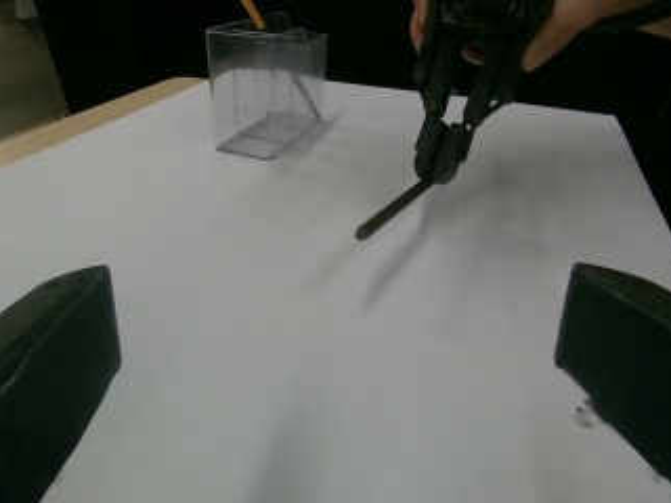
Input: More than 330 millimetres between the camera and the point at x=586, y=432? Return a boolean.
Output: false
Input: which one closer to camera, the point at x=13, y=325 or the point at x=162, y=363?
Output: point at x=13, y=325
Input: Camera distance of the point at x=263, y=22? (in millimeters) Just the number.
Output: 416
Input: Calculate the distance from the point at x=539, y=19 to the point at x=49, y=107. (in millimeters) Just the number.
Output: 1765
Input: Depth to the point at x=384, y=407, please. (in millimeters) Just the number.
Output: 195
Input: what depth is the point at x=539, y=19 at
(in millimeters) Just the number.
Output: 274
